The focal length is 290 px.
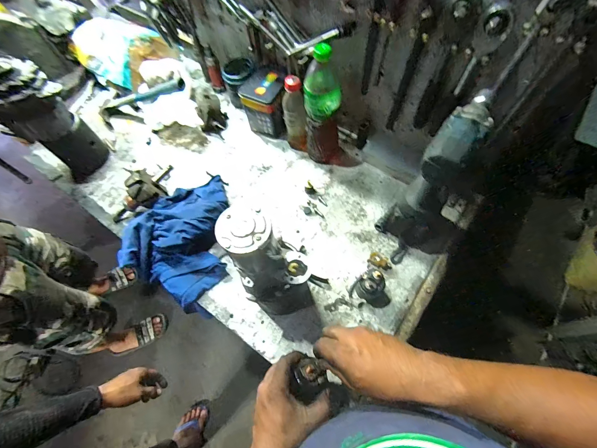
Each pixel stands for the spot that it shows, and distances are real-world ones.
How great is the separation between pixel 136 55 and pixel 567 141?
1.941m

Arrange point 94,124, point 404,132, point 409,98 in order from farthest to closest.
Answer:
point 94,124 → point 404,132 → point 409,98

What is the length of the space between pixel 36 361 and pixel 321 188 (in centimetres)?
165.4

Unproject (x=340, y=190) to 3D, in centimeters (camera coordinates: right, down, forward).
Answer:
(10.3, -8.2, 71.6)

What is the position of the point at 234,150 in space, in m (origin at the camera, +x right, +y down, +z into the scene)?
(-0.179, -0.205, 0.806)

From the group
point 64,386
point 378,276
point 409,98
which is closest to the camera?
point 378,276

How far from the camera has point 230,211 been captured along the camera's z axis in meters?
0.382

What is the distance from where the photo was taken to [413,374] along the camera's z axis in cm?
33.6

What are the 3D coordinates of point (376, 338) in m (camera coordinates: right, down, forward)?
(0.101, 0.149, 0.372)

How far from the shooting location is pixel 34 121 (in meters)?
0.644

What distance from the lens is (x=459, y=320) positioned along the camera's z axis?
1660 millimetres

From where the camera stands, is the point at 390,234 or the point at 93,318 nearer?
the point at 390,234

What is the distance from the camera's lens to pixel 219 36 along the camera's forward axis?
83.1 cm

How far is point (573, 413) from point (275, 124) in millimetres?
764

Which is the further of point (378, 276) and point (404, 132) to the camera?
point (404, 132)

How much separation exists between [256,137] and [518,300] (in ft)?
4.859

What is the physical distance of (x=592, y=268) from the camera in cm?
126.4

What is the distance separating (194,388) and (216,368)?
0.128 metres

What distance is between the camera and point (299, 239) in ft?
2.150

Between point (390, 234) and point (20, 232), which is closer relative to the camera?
point (390, 234)

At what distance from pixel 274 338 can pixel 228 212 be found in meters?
0.312

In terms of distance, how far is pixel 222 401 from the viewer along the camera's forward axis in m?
1.307

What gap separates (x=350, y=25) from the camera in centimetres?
55.7
